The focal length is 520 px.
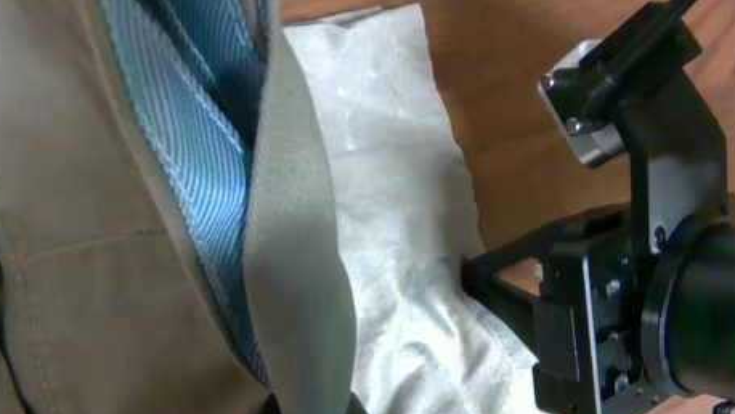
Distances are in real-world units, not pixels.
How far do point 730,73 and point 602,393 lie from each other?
327 millimetres

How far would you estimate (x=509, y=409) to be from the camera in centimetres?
26.6

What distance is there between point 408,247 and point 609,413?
0.125 m

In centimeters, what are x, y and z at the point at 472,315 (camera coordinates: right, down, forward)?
(5.3, 5.6, 27.2)

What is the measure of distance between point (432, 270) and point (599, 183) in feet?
0.427

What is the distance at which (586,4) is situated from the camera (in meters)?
0.367

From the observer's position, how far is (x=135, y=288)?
0.707 ft

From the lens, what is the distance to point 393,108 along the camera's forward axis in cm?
29.2

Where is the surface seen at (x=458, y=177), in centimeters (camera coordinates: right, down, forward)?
(4.9, -1.6, 29.6)

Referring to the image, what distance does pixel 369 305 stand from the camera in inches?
10.14

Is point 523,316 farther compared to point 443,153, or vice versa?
point 443,153

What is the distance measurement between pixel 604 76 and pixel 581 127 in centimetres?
2.0

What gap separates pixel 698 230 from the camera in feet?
0.586

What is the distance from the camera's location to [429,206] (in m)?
0.285

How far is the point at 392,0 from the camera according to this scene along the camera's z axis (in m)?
0.313

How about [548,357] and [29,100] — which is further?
[29,100]

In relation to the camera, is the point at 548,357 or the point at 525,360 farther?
the point at 525,360

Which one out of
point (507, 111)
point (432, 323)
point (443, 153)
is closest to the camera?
point (432, 323)

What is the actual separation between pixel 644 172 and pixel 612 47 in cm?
4.1

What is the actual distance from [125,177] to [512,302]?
0.600 feet

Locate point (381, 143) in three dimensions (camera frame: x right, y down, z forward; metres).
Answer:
(0.006, -0.034, 0.284)

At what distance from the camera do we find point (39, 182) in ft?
0.696

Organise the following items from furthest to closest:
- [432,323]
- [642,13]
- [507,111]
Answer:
1. [507,111]
2. [432,323]
3. [642,13]
